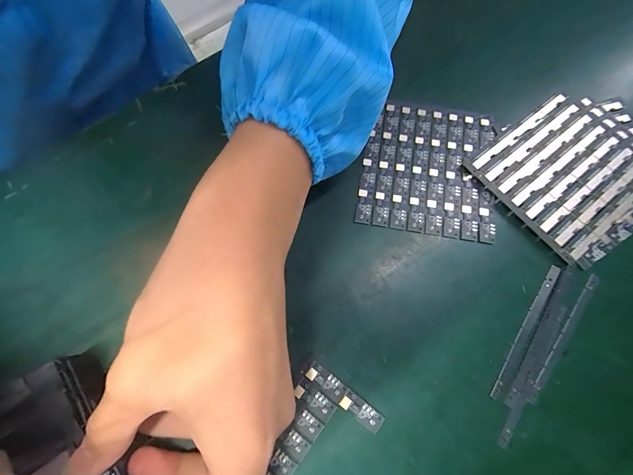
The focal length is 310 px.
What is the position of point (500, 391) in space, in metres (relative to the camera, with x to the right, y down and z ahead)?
(0.109, 0.091, 0.187)

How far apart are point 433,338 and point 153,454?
169 millimetres

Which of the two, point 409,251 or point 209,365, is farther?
point 409,251

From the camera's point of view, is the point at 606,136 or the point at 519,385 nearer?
the point at 519,385

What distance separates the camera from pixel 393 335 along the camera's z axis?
0.199 metres

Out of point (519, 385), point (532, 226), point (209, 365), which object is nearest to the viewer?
point (209, 365)

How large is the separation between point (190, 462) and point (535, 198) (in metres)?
0.266

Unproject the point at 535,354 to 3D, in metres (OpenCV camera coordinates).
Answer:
(0.134, 0.072, 0.193)

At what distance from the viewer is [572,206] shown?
8.48 inches

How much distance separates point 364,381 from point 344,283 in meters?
0.060

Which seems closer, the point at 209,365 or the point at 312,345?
the point at 209,365

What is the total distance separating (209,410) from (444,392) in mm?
138

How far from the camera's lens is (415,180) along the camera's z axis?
8.97 inches

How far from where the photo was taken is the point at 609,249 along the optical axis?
0.211m

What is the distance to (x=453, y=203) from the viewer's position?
22.3 centimetres

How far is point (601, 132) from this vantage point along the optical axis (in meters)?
0.232

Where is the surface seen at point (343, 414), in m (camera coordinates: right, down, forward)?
(0.016, 0.103, 0.183)

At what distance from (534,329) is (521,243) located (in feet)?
0.186

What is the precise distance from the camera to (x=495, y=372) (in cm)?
19.0

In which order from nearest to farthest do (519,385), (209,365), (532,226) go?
1. (209,365)
2. (519,385)
3. (532,226)

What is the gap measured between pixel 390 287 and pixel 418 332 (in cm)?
3.3

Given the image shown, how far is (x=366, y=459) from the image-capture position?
0.578 ft

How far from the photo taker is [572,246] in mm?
207
